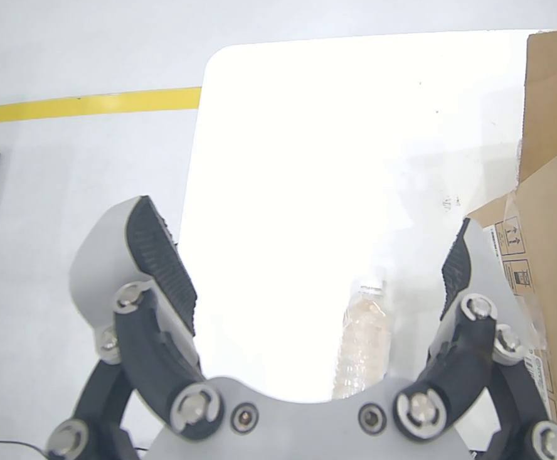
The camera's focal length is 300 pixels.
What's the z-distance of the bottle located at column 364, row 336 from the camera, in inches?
15.9 inches
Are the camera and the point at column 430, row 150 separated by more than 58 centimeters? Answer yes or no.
no
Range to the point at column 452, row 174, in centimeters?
40.1 centimeters
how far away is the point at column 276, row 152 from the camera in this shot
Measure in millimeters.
476 millimeters
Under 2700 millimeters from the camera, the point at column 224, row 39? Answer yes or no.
yes
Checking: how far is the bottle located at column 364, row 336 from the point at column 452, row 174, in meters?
0.260 meters
